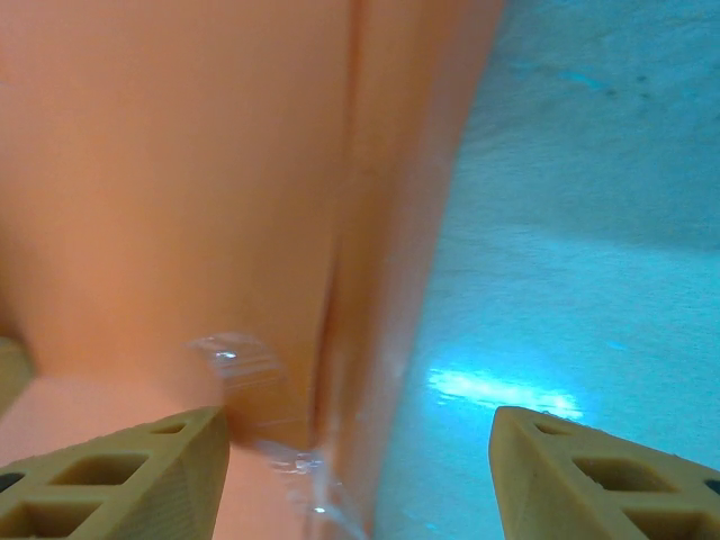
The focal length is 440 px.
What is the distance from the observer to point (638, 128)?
0.368ft

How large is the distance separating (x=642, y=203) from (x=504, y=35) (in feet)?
0.189

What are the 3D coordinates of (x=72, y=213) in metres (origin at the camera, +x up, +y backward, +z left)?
(0.014, -0.114, 0.074)

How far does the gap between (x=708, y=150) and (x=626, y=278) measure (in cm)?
3.7

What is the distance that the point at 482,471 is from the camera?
0.160 meters

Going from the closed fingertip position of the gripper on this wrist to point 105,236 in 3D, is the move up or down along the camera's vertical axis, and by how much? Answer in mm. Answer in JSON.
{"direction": "up", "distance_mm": 42}

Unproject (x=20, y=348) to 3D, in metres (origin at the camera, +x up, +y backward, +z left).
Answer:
(-0.022, -0.122, 0.093)

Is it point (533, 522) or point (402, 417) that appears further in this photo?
point (402, 417)

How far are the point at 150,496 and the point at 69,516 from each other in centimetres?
1.1

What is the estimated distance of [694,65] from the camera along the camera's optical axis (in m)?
0.104

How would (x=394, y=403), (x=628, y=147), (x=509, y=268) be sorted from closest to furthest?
(x=628, y=147)
(x=509, y=268)
(x=394, y=403)

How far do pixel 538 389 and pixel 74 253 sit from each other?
0.143 meters

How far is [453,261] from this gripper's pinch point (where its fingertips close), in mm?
66

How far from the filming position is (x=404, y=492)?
177mm

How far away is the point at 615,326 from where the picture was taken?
12.8 centimetres

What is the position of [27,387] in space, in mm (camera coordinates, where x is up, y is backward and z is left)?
(-34, -124, 93)

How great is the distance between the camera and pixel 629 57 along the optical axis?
0.356 ft

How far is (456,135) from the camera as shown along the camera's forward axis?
0.129m

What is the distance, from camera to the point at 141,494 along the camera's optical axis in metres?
0.062

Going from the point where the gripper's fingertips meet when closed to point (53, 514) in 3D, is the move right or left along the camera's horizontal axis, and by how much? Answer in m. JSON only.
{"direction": "left", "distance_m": 0.043}

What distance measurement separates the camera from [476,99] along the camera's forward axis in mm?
124

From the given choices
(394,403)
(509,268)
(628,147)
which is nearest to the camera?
(628,147)

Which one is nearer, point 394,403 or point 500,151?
point 500,151

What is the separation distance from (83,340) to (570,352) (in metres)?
0.141

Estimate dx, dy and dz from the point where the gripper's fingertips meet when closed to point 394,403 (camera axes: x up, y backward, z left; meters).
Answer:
(-0.017, -0.071, -0.013)
